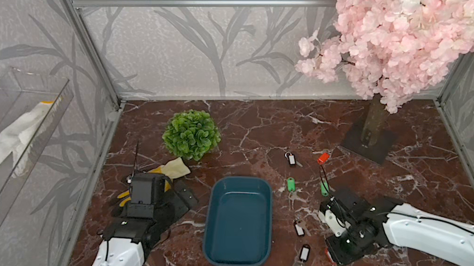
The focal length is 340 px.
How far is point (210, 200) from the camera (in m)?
0.90
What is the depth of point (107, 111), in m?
1.23
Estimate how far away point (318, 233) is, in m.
0.92
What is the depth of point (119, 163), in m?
1.07
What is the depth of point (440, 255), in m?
0.54
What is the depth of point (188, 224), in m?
0.93
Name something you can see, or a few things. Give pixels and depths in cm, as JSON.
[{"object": "white glove on shelf", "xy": [18, 140], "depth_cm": 64.6}, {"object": "dark metal base plate", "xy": [379, 152], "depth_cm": 108.4}, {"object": "pink blossom tree crown", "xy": [395, 39], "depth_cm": 67.0}, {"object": "brown tree trunk", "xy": [369, 135], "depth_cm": 105.4}, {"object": "green ball potted plant", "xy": [192, 134], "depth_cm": 95.8}]
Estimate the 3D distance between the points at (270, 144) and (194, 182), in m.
0.26
